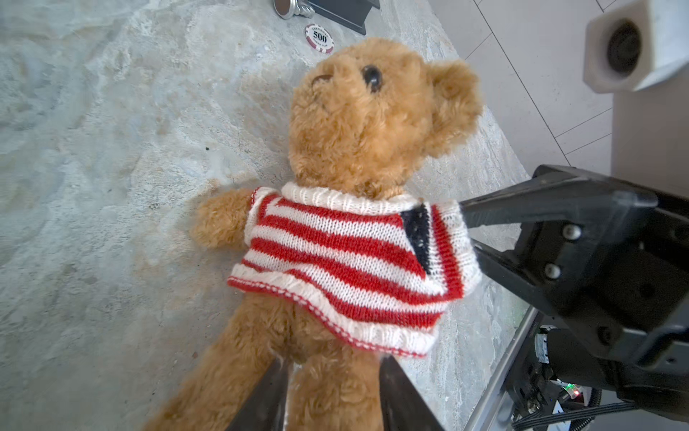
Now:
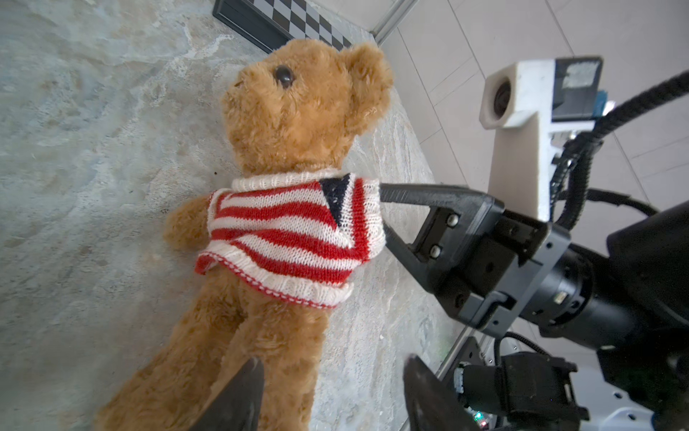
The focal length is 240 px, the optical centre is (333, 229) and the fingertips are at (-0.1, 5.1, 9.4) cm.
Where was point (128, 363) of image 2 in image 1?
[141, 389]
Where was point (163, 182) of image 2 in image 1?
[145, 172]
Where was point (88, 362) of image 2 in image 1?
[95, 394]
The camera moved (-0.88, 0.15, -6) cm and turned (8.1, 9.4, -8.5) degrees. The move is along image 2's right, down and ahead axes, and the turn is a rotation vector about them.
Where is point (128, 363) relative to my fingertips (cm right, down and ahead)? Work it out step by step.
In image 1: (141, 389)
Lens distortion: small
With the camera's turn undone = (141, 389) rotated by (-8.1, -9.4, 8.5) degrees = (1, 437)
Shift in x = 1 − 128 = -127 px
Pixels from centre = 1 − 333 = -332 px
Depth = (focal length × move right − pixels from centre × move ahead) / shift = (240 × (-0.88) − (-332) × (-6)) / (-127) = (-211.2 − 1992) / (-127) = -2203.2 / (-127) = 17.3 cm
Right of the camera ≈ -14.7 cm
Down from the camera ≈ 9.0 cm
Offset = (right, down, depth) − fingertips = (-14.7, 9.0, 17.3) − (-0.1, 5.1, 9.4) = (-14.6, 3.9, 7.9) cm
If I closed now, would that point be between the fingertips? no
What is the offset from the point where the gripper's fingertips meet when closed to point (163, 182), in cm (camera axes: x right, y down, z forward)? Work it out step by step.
In image 1: (145, 172)
Lens distortion: small
With the camera's turn undone = (145, 172) rotated by (-8.1, -9.4, 8.5) degrees = (90, 168)
Shift in x = 90 − 163 = -73 px
Pixels from centre = 90 − 333 = -243 px
Depth = (focal length × move right − pixels from centre × move ahead) / shift = (240 × (-0.88) − (-243) × (-6)) / (-73) = (-211.2 − 1458) / (-73) = -1669.2 / (-73) = 22.9 cm
Right of the camera ≈ -16.2 cm
Down from the camera ≈ -4.2 cm
Offset = (right, down, depth) − fingertips = (-16.2, -4.2, 22.9) − (-0.1, 5.1, 9.4) = (-16.1, -9.3, 13.5) cm
If I closed now, would that point be between the fingertips? no
